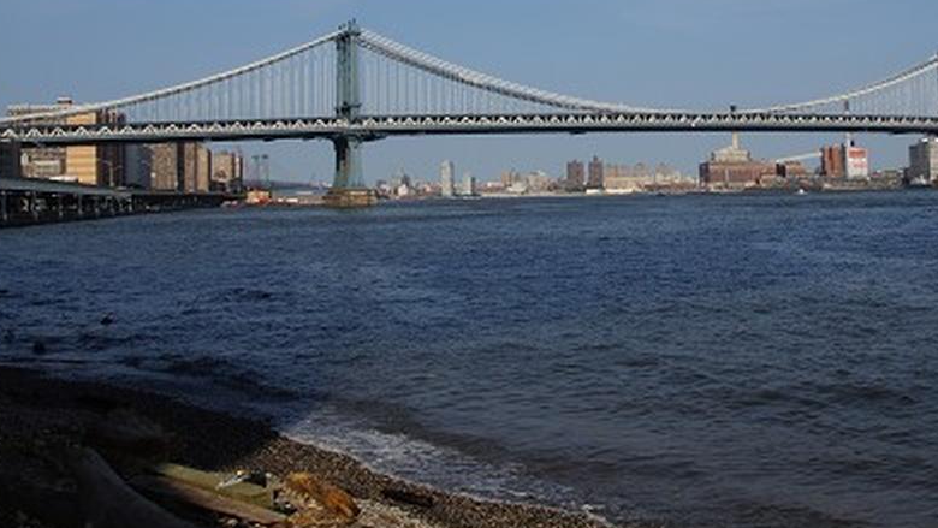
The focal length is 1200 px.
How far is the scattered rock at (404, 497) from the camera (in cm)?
922.7
